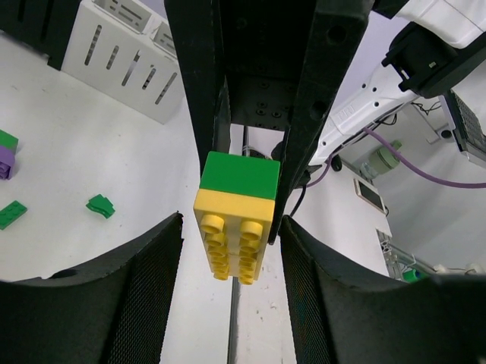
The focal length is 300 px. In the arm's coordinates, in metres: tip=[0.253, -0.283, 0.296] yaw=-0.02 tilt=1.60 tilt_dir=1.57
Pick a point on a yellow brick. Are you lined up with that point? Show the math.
Yellow brick: pixel (231, 235)
Spot straight below the gripper: (230, 219)
Gap right in the image ≈ -0.006 m
Gap up in the image ≈ -0.017 m
Image right, in the arm's axes = (cos(yaw), sin(yaw)) = (cos(-0.02), sin(-0.02)) = (1.000, -0.020)
Image up, in the arm's axes = (-sin(yaw), cos(yaw)) = (0.020, 1.000)
Move = gap right × image right + gap up × image up = -0.006 × (1.000, -0.020) + (-0.017) × (0.020, 1.000) = (-0.006, -0.017) m
Target = tip + move = (0.253, -0.283) + (-0.006, -0.017) = (0.247, -0.300) m
Length of the move = √((-0.006)² + (-0.017)²) = 0.018 m
Lined up (within 0.02 m)? 0.018 < 0.02, so yes
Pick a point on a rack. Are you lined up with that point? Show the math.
Rack: pixel (129, 60)
Spot straight below the gripper: (230, 219)
Gap right in the image ≈ -0.089 m
Gap up in the image ≈ 0.371 m
Image right, in the arm's axes = (cos(yaw), sin(yaw)) = (cos(-0.02), sin(-0.02)) = (1.000, -0.020)
Image up, in the arm's axes = (-sin(yaw), cos(yaw)) = (0.020, 1.000)
Move = gap right × image right + gap up × image up = -0.089 × (1.000, -0.020) + 0.371 × (0.020, 1.000) = (-0.082, 0.373) m
Target = tip + move = (0.253, -0.283) + (-0.082, 0.373) = (0.171, 0.090) m
Length of the move = √((-0.082)² + 0.373²) = 0.382 m
Lined up (within 0.02 m)? 0.382 ≥ 0.02, so no
